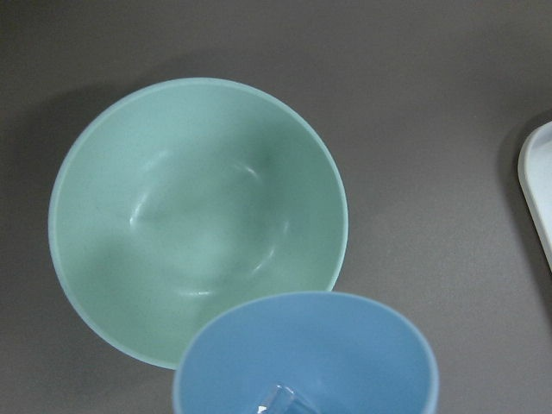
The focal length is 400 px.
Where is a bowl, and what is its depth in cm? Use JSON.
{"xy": [198, 204], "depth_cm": 23.5}
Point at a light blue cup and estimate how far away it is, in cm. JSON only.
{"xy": [305, 353], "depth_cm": 17.1}
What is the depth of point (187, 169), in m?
0.231
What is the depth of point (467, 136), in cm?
28.2
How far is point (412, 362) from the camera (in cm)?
18.0
